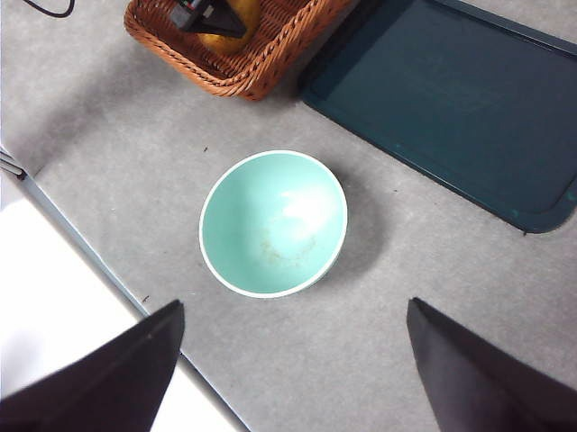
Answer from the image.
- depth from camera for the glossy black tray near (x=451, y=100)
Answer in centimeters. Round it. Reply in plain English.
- In camera coordinates, the glossy black tray near (x=451, y=100) has a depth of 36 centimeters.
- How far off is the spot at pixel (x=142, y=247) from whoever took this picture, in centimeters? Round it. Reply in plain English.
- The camera sees the spot at pixel (x=142, y=247) at a depth of 40 centimeters.
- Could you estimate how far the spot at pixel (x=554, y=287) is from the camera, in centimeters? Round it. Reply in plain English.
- The depth of the spot at pixel (x=554, y=287) is 30 centimeters.
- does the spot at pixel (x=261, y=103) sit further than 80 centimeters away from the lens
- No
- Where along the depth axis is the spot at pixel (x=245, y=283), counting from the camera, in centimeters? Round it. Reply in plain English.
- The distance from the camera to the spot at pixel (x=245, y=283) is 32 centimeters.
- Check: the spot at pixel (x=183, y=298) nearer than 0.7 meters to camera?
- Yes
